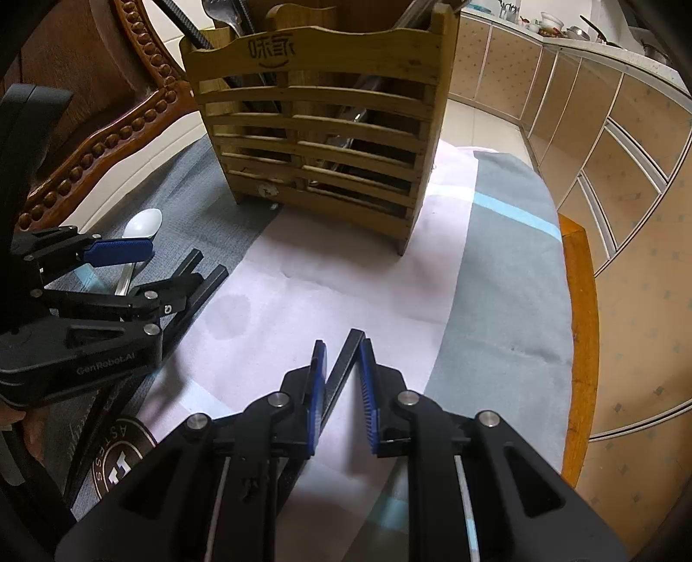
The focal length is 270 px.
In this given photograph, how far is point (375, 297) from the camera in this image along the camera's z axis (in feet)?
0.475

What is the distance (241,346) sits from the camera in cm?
13.1

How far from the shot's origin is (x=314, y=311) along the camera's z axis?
14.2 centimetres

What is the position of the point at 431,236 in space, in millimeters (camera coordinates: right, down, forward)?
(59, -30, 166)

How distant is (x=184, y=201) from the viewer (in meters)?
0.201

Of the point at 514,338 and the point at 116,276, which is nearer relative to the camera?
the point at 514,338

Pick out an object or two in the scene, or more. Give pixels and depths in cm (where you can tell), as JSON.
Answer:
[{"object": "pale sheet", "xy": [325, 281], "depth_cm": 15.2}, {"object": "slatted wooden utensil holder", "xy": [320, 129], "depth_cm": 11.3}, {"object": "fork", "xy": [220, 15]}, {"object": "round logo mat", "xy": [121, 453]}]

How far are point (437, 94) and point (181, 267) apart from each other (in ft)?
0.567

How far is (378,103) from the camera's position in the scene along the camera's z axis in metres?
0.090

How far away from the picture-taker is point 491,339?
12.4 centimetres

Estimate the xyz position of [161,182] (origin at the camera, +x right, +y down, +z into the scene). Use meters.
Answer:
(-0.176, -0.097, 0.203)

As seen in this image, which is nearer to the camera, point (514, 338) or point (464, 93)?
point (514, 338)

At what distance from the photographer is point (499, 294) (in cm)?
13.8

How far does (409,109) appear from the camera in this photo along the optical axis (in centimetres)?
8.7

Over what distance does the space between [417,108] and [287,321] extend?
0.391 feet

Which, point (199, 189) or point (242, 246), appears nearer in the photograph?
point (242, 246)

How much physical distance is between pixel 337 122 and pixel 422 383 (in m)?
0.128

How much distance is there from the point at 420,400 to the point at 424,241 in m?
0.113
